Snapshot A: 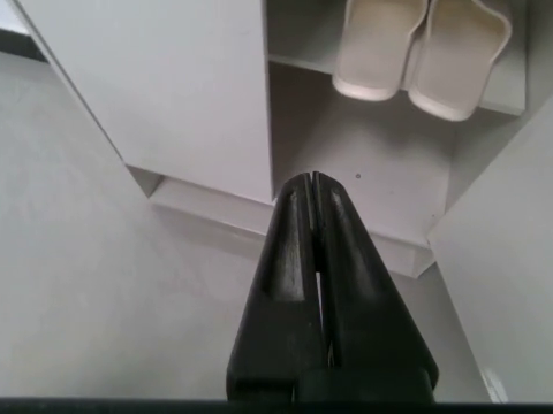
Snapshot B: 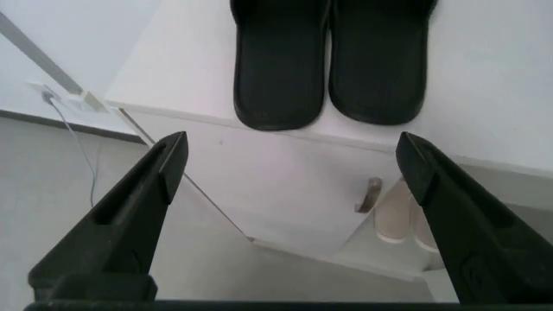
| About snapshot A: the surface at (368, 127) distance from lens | 70.3 cm |
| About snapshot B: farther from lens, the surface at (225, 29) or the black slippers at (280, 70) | the surface at (225, 29) |
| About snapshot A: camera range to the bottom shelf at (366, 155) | 67.9 cm |
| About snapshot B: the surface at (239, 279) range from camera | 102.2 cm |
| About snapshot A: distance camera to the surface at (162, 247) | 78.5 cm |
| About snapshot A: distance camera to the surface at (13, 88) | 97.4 cm |
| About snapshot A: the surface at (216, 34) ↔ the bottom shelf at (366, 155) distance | 38.7 cm |
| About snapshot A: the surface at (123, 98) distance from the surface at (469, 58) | 43.8 cm |
